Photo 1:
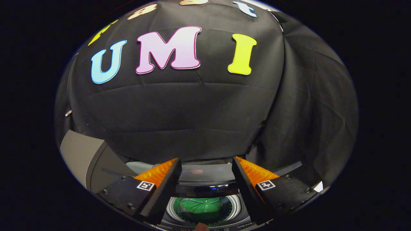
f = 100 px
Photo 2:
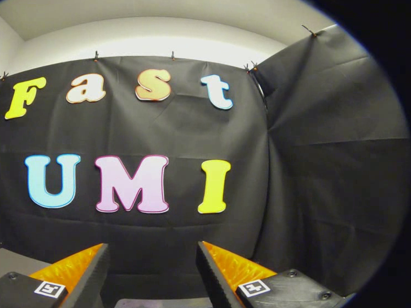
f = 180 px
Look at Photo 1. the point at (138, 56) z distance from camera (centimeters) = 32.3
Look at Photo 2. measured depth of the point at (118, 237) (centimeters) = 57.3
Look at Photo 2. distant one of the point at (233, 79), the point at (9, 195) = point at (233, 79)
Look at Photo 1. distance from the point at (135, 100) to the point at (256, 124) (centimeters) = 72.6
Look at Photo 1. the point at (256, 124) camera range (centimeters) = 61.7
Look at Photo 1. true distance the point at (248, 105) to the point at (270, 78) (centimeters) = 24.2
